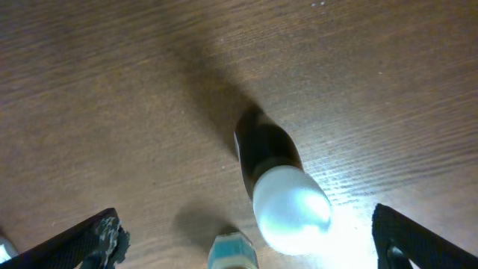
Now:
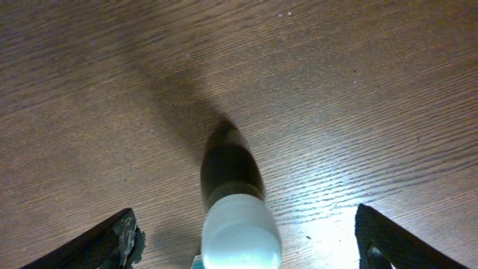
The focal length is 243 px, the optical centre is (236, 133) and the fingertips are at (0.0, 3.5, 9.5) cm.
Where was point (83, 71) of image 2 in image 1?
[119, 51]
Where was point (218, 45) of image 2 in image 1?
[251, 32]
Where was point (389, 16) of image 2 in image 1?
[418, 10]
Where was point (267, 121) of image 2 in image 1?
[294, 108]
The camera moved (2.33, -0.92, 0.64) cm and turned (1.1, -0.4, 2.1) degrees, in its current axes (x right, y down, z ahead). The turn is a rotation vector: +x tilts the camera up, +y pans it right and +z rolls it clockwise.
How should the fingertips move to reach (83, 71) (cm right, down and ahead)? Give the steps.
Match in image 1: (119, 51)
Lens distortion: small
Without the rotation = (119, 51) rotated by (-1.1, 0.4, -2.1) degrees = (119, 61)
Shift in x = 119 - 83 = 36 px
Pixels from centre = 119 - 236 = -117 px
Depth = (focal length · move right - pixels from centre · move ahead) / shift = (243 · 2.33 - (-117) · 0.64) / 36 = (566.19 - (-74.88)) / 36 = 641.07 / 36 = 17.8 cm
Right of the camera ≈ -11.4 cm
Down from the camera ≈ -4.6 cm
Offset = (right, down, depth) - fingertips = (-11.4, -4.6, 17.8) - (0.0, 3.5, 9.5) = (-11.4, -8.1, 8.3) cm
Between the fingers? no
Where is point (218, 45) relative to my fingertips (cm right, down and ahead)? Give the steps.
Match in image 1: (251, 32)
Lens distortion: small
Without the rotation = (251, 32) rotated by (-1.1, 0.4, -2.1) degrees = (249, 37)
Shift in x = 249 - 218 = 31 px
Pixels from centre = 249 - 236 = 13 px
Depth = (focal length · move right - pixels from centre · move ahead) / shift = (243 · 2.33 - 13 · 0.64) / 31 = (566.19 - 8.32) / 31 = 557.87 / 31 = 18.0 cm
Right of the camera = (x - centre x) · depth / focal length = (218 - 236) · 18.0 / 243 = -1.3 cm
Down from the camera = (y - centre y) · depth / focal length = (45 - 133) · 18.0 / 243 = -6.5 cm
Offset = (right, down, depth) - fingertips = (-1.3, -6.5, 18.0) - (0.0, 3.5, 9.5) = (-1.3, -10.0, 8.5) cm
Between the fingers? no
